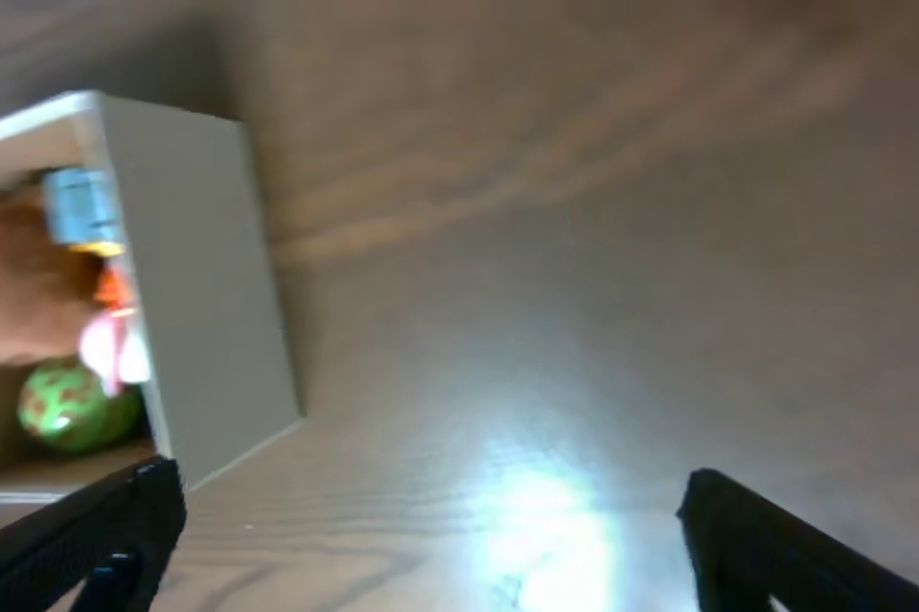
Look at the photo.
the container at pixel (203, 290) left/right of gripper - Left
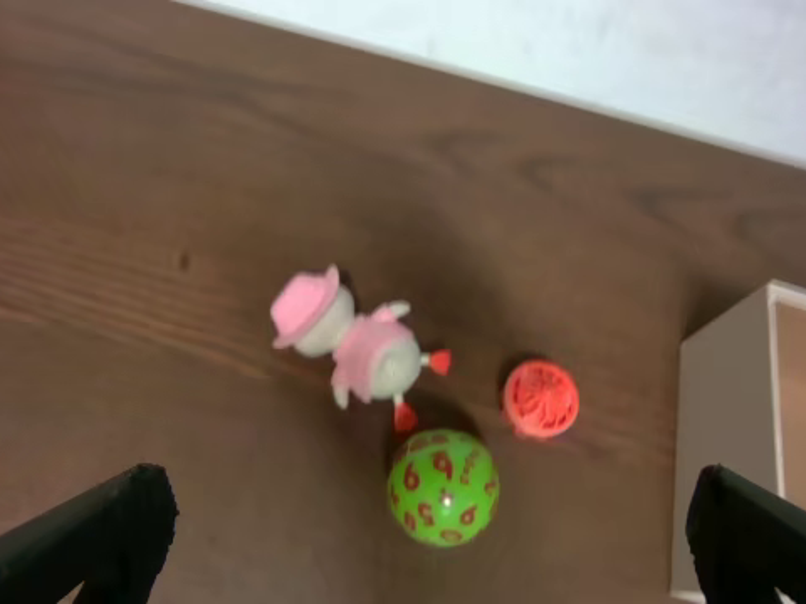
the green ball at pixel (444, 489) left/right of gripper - Right
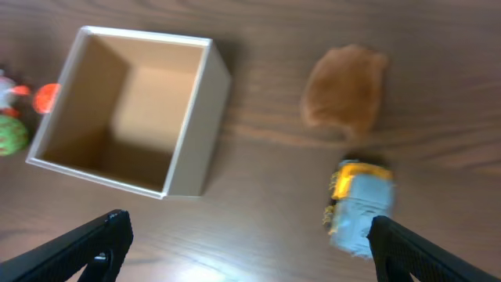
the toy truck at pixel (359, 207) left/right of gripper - Right
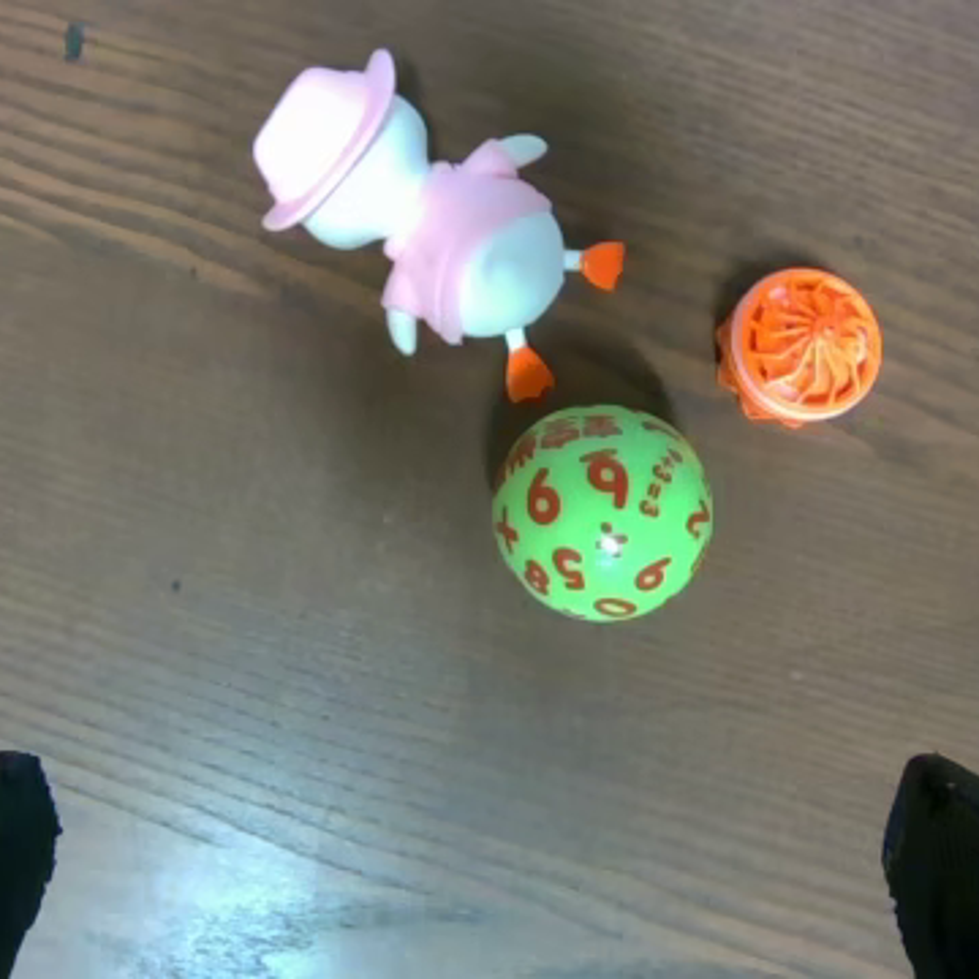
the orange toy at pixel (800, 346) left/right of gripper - Right
